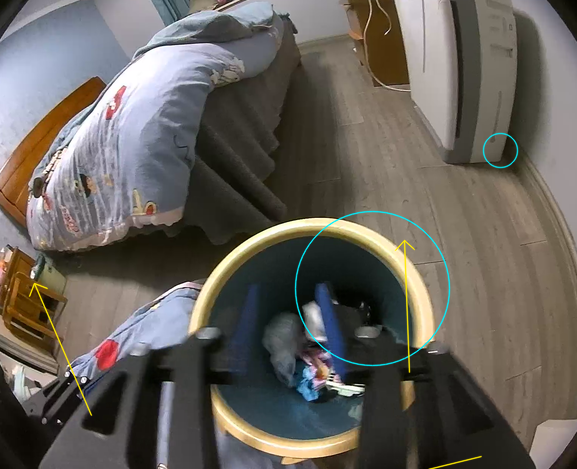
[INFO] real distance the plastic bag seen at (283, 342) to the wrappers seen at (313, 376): 8.2cm
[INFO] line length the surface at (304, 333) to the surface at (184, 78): 43.1cm
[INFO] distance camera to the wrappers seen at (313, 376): 33.8cm
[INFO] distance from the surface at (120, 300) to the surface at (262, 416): 80.1cm
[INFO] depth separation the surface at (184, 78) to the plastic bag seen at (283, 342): 10.8cm
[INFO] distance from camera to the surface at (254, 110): 53.7cm
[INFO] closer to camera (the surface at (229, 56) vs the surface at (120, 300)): the surface at (229, 56)
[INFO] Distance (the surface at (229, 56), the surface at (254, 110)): 20.4cm
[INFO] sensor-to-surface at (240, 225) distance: 49.3cm
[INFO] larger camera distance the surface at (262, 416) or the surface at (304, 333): the surface at (304, 333)
